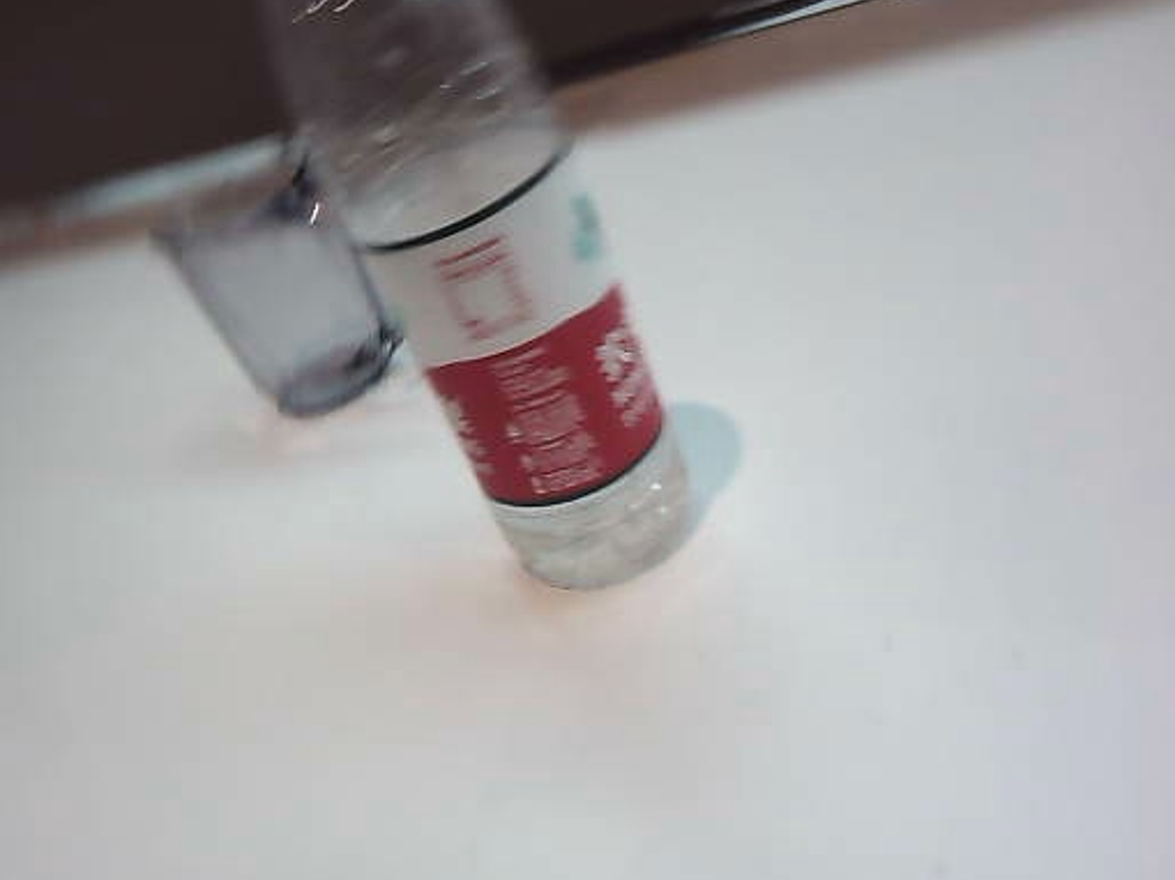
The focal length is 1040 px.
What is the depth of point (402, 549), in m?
0.401
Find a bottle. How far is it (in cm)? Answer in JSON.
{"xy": [533, 355], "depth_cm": 27.1}
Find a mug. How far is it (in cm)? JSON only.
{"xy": [279, 298], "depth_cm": 46.9}
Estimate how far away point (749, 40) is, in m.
0.650
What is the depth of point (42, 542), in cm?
55.4
